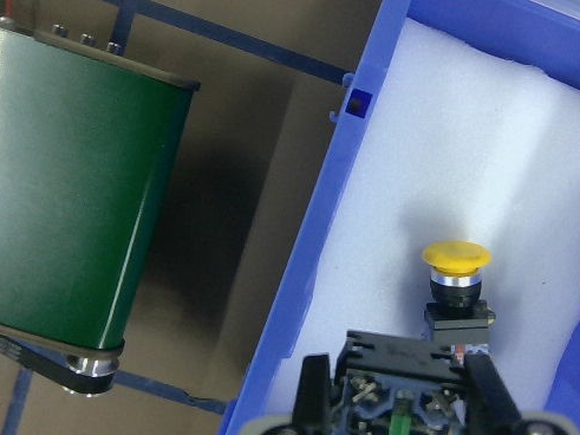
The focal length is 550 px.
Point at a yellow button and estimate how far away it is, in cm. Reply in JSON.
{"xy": [454, 257], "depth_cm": 30.9}
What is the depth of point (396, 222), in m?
0.337
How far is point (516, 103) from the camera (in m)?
0.328
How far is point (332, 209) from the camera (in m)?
0.222
